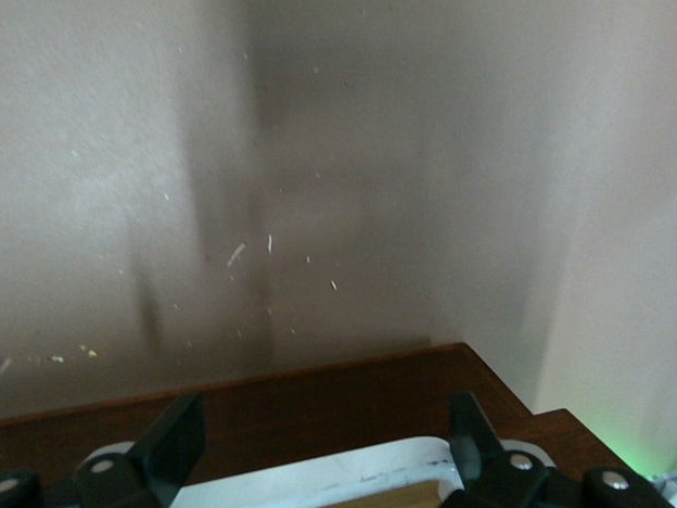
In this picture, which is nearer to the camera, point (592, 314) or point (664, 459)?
point (592, 314)

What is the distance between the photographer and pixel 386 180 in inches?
10.07

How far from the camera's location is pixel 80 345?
246 mm

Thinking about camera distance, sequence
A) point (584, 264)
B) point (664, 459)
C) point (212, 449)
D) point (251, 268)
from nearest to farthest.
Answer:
1. point (212, 449)
2. point (251, 268)
3. point (584, 264)
4. point (664, 459)

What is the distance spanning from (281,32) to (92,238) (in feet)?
0.48

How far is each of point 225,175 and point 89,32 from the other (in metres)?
0.09

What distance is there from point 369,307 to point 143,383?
0.15 metres

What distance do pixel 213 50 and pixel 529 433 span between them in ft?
0.84

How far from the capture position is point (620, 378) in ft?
1.24

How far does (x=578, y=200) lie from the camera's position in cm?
29.6

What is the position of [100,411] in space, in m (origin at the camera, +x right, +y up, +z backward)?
(-0.142, -0.094, -0.250)

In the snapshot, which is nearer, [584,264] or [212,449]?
[212,449]

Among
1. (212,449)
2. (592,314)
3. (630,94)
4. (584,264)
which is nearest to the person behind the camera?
(212,449)

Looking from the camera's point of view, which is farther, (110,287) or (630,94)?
(630,94)

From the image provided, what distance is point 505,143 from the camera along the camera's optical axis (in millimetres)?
266

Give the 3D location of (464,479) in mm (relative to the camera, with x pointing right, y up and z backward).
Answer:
(40, -71, -130)

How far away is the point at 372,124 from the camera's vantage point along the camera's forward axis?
241 mm

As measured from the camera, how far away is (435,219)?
27.3 cm

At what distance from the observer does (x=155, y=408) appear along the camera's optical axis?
25.2cm

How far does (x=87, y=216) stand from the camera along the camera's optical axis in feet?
0.73

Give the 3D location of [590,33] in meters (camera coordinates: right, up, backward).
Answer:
(0.154, 0.135, -0.254)

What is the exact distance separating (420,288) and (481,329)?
0.07 meters

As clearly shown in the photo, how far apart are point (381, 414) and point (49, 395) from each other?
19.9 centimetres
